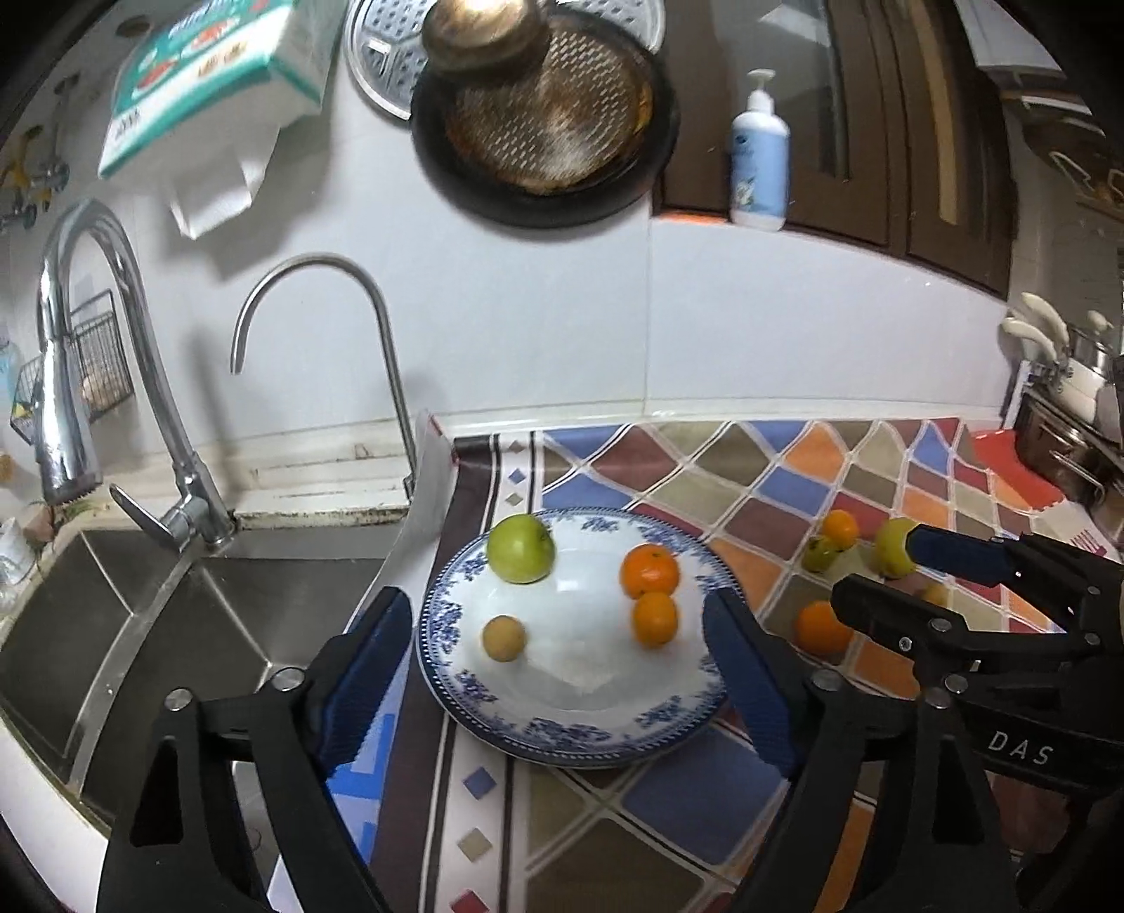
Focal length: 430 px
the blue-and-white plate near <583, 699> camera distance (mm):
225
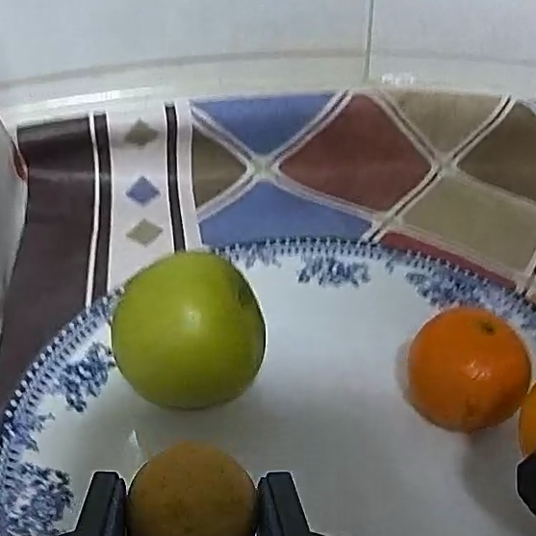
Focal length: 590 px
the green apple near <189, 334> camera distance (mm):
169
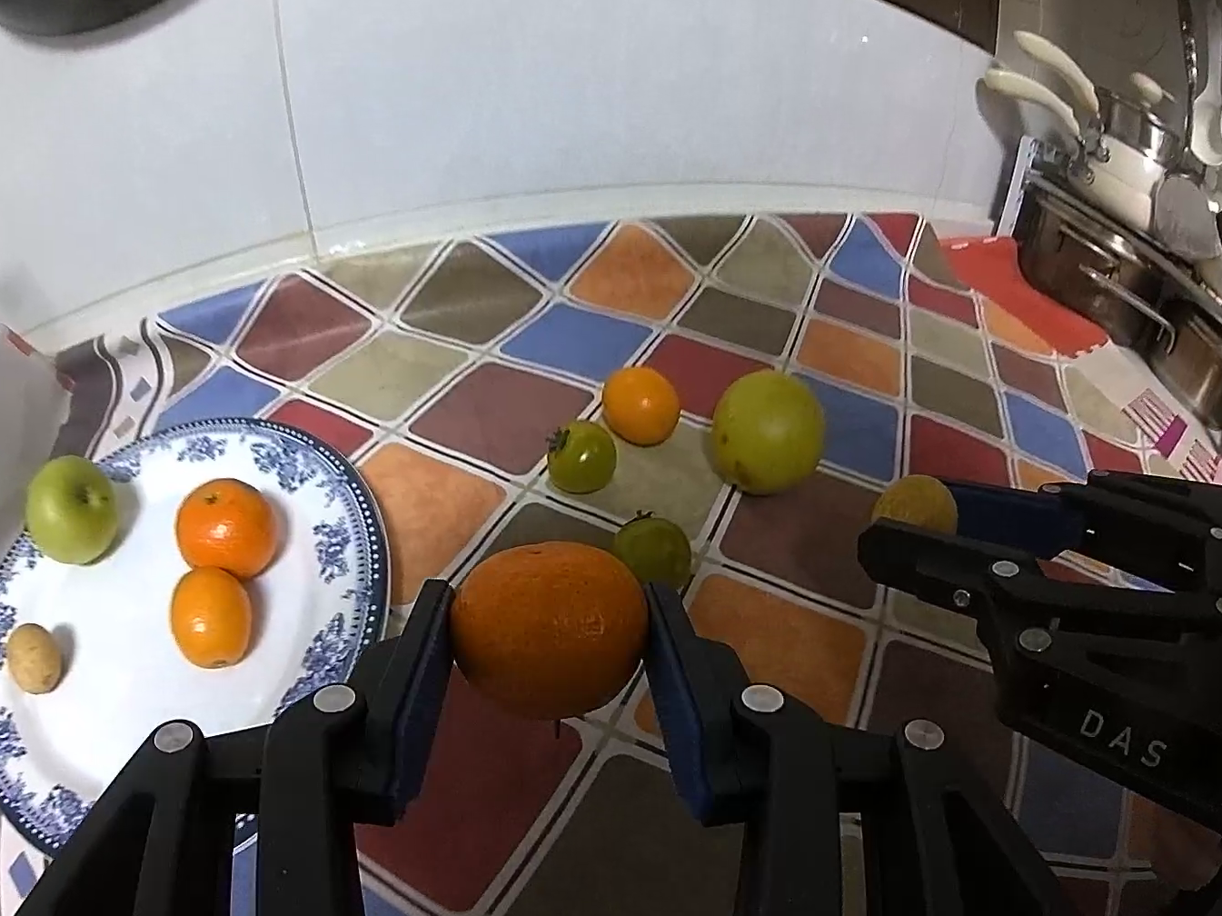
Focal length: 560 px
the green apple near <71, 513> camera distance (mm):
174
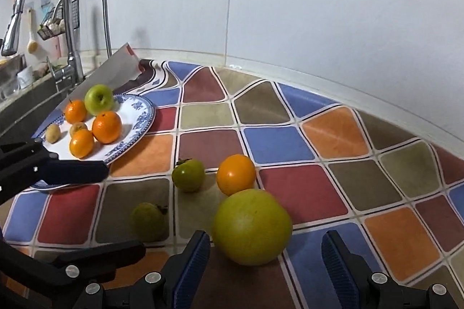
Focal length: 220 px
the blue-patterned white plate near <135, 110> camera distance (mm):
269
